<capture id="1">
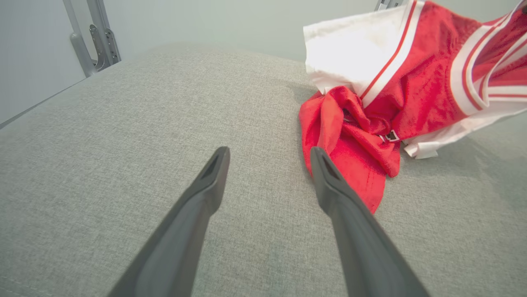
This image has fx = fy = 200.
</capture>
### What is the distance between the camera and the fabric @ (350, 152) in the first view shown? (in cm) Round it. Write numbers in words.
Twenty-two centimetres.

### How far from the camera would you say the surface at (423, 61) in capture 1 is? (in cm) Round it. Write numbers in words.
Twenty-one centimetres.

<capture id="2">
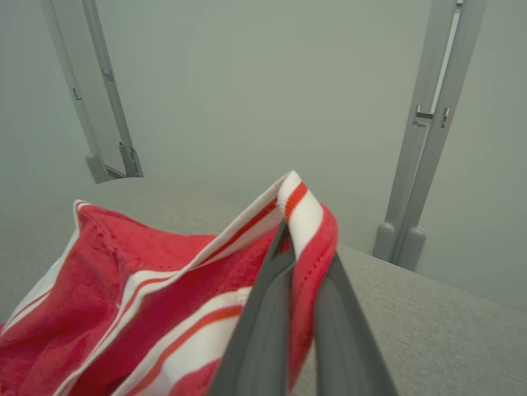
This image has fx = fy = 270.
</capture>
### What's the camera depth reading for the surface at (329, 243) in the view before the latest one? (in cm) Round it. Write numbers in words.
Sixteen centimetres.

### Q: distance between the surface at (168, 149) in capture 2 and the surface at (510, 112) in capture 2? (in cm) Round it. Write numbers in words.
Ninety-four centimetres.

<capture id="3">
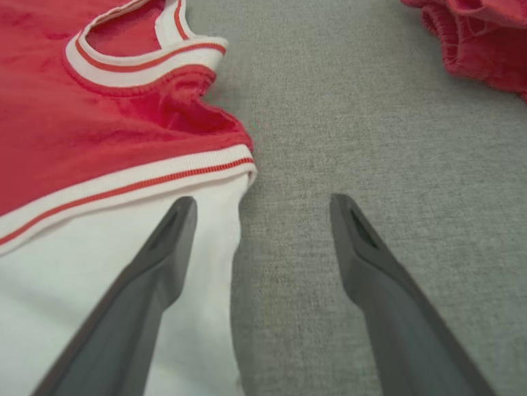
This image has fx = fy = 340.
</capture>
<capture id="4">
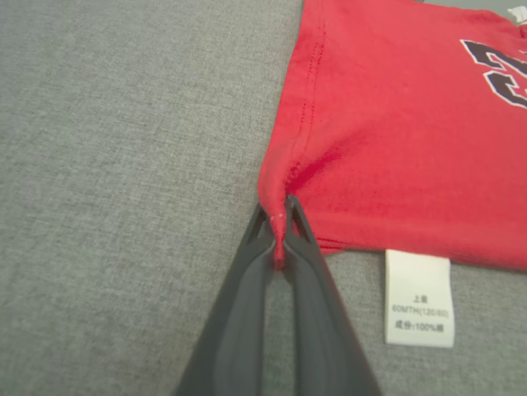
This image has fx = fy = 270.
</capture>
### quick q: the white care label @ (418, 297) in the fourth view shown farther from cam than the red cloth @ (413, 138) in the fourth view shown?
No.

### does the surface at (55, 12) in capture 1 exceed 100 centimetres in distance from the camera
No.

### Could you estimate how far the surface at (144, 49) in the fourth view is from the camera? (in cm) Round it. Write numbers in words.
Fifteen centimetres.

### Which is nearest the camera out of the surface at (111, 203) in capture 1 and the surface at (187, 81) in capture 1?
The surface at (111, 203) in capture 1.

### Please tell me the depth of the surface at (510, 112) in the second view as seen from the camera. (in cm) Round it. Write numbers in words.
Forty centimetres.

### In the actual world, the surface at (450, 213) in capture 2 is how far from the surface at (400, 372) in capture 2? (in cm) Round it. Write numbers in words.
Forty-four centimetres.

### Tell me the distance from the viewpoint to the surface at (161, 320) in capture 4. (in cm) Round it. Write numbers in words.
Nine centimetres.

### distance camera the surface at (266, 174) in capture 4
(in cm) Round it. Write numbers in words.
Eleven centimetres.

